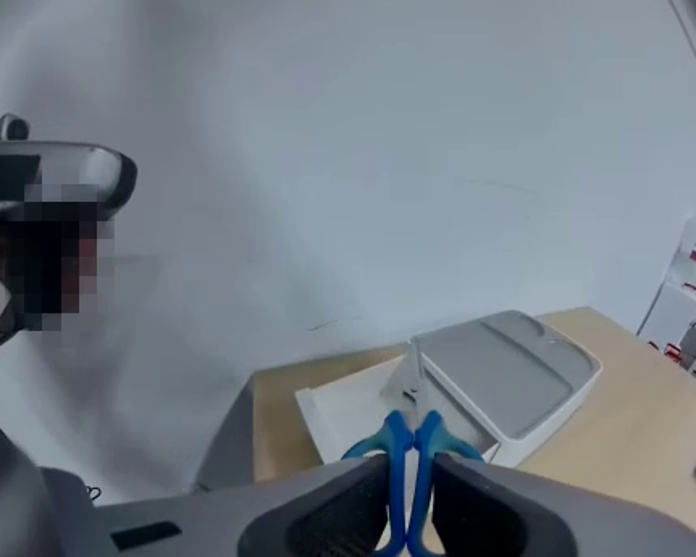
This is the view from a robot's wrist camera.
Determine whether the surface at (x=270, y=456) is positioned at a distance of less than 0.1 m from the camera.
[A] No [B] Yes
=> [A]
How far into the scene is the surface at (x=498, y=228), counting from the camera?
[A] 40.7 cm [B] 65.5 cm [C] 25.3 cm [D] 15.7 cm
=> [A]
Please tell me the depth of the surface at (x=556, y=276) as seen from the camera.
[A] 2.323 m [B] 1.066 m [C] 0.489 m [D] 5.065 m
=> [C]
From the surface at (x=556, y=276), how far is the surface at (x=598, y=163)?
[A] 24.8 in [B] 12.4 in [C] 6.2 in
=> [B]
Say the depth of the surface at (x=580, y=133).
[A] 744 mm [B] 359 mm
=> [B]
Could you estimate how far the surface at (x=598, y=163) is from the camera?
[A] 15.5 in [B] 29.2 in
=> [A]
